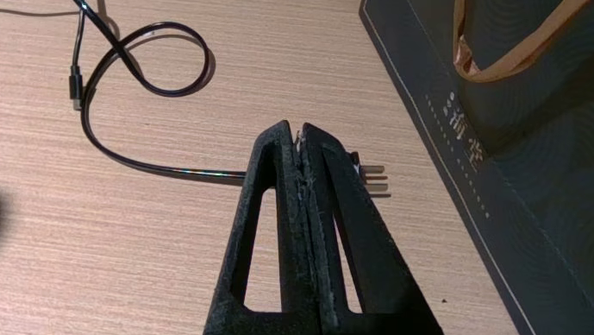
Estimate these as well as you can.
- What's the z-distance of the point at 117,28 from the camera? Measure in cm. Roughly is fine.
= 42
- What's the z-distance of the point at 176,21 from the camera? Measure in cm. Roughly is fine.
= 43
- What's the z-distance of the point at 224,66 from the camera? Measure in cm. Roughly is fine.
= 41
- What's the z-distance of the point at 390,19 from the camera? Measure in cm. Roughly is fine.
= 40
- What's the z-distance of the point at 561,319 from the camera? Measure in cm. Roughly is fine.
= 27
